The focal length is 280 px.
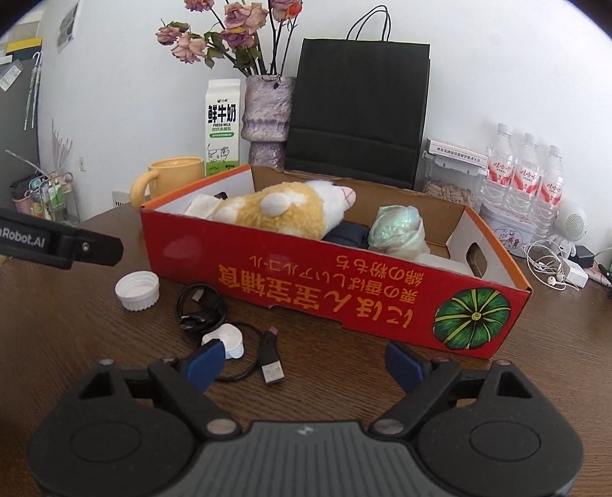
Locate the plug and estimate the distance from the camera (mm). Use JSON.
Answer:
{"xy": [272, 367], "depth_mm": 171}

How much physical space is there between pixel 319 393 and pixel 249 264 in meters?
0.107

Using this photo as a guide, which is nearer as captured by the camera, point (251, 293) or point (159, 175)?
point (251, 293)

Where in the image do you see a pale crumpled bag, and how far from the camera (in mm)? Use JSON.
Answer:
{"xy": [398, 229], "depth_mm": 268}

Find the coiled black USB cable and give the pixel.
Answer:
[203, 308]

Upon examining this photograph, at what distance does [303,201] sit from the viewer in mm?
209

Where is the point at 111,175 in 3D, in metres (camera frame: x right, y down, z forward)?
(-0.901, -0.465, 1.029)

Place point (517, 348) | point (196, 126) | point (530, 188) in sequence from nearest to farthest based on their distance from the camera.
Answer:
1. point (517, 348)
2. point (530, 188)
3. point (196, 126)

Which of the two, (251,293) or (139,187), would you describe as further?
(139,187)

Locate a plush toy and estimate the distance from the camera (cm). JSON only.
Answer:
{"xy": [283, 210], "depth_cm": 20.4}

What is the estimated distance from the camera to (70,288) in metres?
0.224

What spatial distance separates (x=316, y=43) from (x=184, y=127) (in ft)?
1.742

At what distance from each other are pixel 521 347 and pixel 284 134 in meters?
0.547

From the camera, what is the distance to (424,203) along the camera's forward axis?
0.363 meters

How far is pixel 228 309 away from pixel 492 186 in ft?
1.706

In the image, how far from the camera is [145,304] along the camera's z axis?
8.40 inches

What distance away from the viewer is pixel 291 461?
0.045m

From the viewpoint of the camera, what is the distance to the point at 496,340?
184 millimetres

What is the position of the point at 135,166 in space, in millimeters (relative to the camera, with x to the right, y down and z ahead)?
(-688, -441, 931)

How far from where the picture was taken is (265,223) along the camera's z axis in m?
0.211

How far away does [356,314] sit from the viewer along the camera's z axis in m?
0.209
